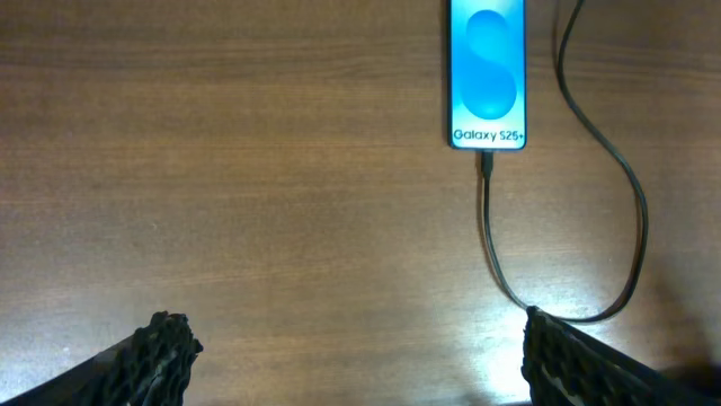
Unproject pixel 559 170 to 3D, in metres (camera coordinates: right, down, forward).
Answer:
(0.194, -0.032, 0.356)

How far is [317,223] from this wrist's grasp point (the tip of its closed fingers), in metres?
0.226

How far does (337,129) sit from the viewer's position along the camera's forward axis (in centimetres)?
32.2

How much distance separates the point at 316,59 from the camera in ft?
1.050

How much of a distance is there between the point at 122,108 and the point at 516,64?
13.58 inches

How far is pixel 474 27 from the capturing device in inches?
13.14

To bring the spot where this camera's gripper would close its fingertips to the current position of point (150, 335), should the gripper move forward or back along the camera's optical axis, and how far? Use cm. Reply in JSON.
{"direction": "back", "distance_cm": 1.7}

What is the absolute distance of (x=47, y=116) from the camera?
28.5cm

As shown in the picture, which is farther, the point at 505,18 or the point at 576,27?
the point at 576,27

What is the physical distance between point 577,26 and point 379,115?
22.6cm

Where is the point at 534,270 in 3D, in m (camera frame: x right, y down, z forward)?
(0.167, 0.064, 0.350)

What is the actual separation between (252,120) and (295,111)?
0.121 feet

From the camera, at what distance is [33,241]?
28.3 cm

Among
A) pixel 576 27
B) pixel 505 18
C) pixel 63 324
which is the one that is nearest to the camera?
pixel 63 324

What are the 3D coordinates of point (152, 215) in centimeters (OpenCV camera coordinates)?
(-17.0, 1.0, 29.7)

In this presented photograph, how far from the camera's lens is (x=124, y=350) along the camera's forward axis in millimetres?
71

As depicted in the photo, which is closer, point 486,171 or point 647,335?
point 486,171

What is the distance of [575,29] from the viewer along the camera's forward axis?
362 mm

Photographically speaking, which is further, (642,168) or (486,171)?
(642,168)

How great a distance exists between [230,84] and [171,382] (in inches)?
10.74

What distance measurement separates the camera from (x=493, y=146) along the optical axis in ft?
1.100

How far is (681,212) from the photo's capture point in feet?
1.240

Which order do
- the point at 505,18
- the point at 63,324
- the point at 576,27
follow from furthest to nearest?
the point at 576,27 > the point at 505,18 > the point at 63,324

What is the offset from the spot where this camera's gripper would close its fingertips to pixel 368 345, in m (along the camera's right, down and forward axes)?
(0.008, 0.092, 0.228)

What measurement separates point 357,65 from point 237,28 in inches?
4.22

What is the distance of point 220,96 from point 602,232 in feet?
1.256

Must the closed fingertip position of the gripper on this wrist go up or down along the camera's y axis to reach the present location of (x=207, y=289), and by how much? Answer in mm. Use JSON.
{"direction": "down", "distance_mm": 37}
